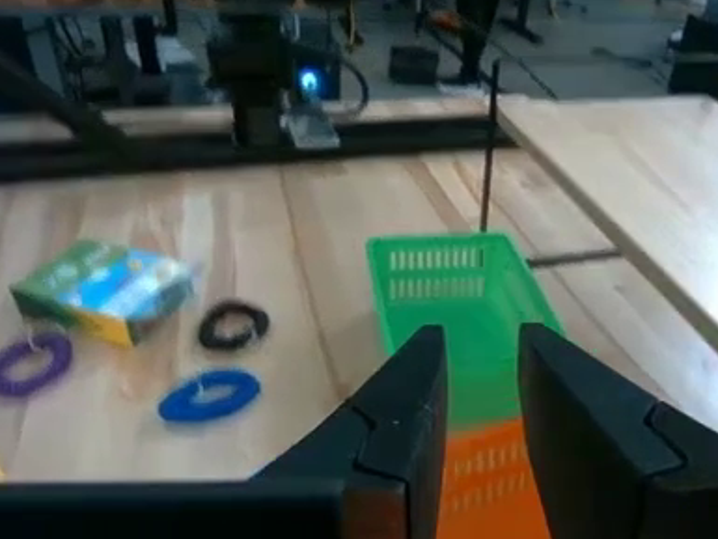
To slide the yellow Crayola pack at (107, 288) away from the centre of the photo, which side of it should I push, left or right? Return JSON.
Answer: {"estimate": "right"}
Suppose a robot must pull the yellow Crayola pack, not push it, so it lines up with the image centre. Which side of the yellow Crayola pack should the gripper hold, right or left? Return JSON.
Answer: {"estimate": "right"}
